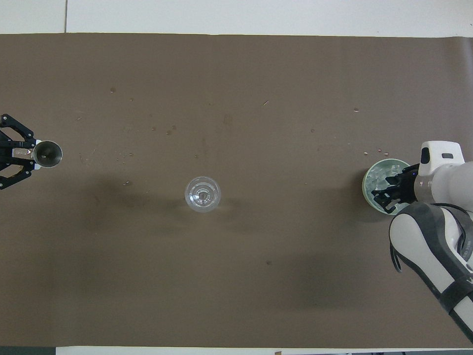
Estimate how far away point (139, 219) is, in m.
0.847
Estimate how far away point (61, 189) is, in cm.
84.9
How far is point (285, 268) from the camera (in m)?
0.837
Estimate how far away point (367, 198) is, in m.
0.827
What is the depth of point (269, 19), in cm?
91.0
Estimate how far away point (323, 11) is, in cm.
91.2
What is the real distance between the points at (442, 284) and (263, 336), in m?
0.463
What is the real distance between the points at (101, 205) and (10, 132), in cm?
30.9
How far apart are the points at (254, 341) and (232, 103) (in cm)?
59.3
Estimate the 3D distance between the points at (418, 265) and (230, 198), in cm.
43.6
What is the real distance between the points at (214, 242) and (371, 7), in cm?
76.0
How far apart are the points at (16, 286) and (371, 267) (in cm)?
87.1
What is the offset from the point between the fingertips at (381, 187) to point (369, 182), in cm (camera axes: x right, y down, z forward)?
-2.5, -1.2, 0.7
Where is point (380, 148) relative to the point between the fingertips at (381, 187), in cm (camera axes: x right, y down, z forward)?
2.0, -9.7, 4.6
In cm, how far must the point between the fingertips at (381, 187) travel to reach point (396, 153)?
11.4
